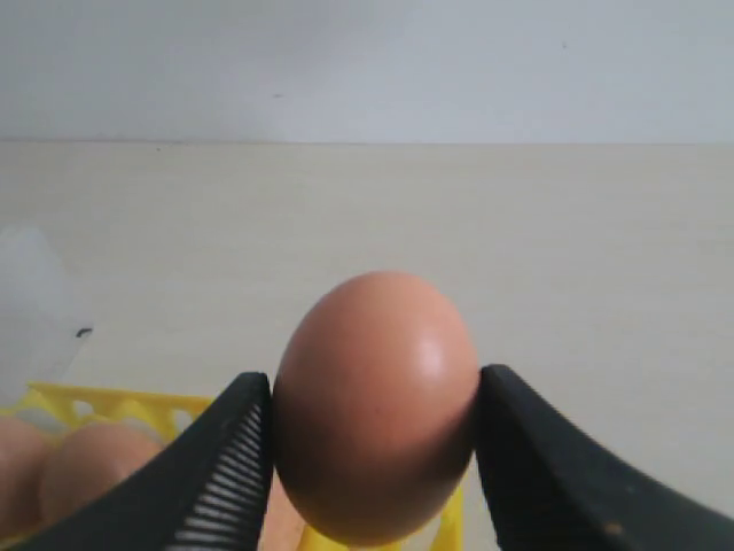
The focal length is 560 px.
- depth reading for the brown egg @ [380, 373]: 10.1 cm.
- the surface at [78, 297] distance from lens: 34.2 cm.
- the surface at [336, 482] distance from lens: 10.2 cm.
- nearer to lens (the surface at [684, 167] / the surface at [43, 271]): The surface at [43, 271].
- distance camera to the surface at [298, 417]: 10.5 cm.
- depth offset the surface at [193, 68] relative to the surface at [377, 490]: 32.8 cm.
